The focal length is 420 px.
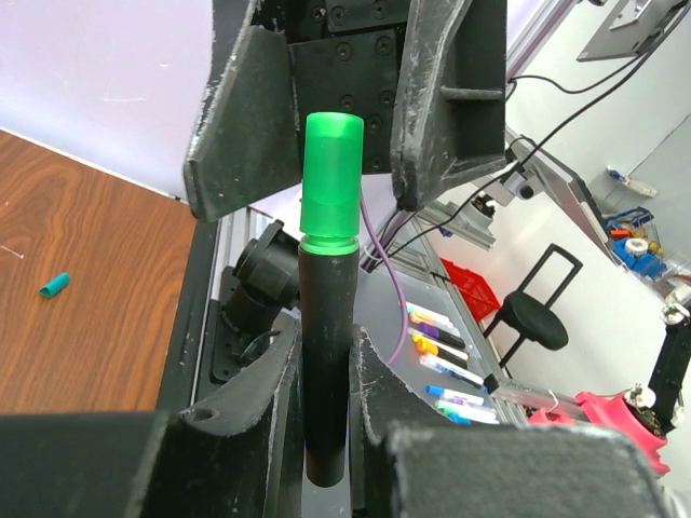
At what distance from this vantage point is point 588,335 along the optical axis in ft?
7.001

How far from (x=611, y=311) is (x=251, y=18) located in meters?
2.399

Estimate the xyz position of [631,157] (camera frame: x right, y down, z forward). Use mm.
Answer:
(1726, -654, 2578)

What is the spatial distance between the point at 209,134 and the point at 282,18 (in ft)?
0.211

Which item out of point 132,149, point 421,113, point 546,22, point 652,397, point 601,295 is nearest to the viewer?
point 421,113

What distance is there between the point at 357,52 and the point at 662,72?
114.53 inches

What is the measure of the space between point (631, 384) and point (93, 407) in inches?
85.69

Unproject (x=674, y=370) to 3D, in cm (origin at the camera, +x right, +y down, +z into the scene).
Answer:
(59.4, 20.0, 76.7)

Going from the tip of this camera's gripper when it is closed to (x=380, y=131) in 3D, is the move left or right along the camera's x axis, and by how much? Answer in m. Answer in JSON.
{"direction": "right", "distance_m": 0.019}

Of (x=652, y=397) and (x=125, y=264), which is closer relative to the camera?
(x=125, y=264)

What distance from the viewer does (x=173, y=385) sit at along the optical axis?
43.1cm

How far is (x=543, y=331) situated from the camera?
68.84 inches

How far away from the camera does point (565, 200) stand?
2.214ft

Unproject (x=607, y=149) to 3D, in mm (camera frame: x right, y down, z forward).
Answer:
(1542, -684, 2520)

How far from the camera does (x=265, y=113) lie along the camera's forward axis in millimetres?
129

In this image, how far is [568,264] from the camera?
6.957 ft

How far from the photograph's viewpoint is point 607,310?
2.111 meters

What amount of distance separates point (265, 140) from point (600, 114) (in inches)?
110.06

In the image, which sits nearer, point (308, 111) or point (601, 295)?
point (308, 111)

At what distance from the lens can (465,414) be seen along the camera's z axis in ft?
2.105

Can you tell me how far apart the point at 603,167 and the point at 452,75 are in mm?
2933

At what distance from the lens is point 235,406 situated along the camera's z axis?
0.077 metres

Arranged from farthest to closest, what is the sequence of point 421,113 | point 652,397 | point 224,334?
point 652,397, point 224,334, point 421,113

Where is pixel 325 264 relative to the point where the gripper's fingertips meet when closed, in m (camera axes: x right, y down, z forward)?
(0.001, -0.024, -0.040)

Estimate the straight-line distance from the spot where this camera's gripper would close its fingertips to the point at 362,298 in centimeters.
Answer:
60.4

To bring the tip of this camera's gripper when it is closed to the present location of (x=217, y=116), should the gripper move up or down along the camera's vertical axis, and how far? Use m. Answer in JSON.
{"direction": "up", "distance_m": 0.061}

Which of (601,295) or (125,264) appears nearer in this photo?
(125,264)
